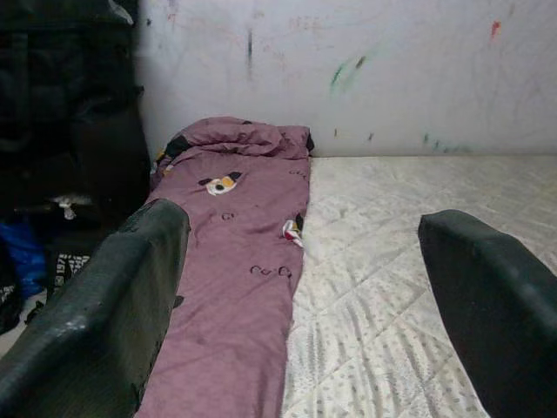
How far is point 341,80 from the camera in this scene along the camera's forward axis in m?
1.160

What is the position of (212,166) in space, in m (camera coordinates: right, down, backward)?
(-0.206, -0.119, -1.124)

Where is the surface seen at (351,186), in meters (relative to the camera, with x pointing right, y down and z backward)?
(0.214, -0.052, -1.043)

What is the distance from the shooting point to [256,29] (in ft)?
3.641

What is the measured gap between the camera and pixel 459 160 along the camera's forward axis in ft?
3.875

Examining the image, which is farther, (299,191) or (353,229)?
(299,191)

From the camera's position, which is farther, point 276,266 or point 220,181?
point 220,181

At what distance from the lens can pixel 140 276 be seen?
6.7cm

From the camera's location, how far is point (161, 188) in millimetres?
1026

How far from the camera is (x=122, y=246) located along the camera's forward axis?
0.230ft

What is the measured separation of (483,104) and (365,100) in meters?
0.382

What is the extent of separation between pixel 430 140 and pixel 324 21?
53.4 centimetres

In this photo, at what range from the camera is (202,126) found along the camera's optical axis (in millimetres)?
1204

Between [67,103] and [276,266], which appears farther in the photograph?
[67,103]

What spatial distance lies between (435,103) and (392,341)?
890mm

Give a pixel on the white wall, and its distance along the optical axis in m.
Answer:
[348,60], 1.132 m

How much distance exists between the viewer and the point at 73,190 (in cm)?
99.5

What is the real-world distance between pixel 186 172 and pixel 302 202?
404 mm
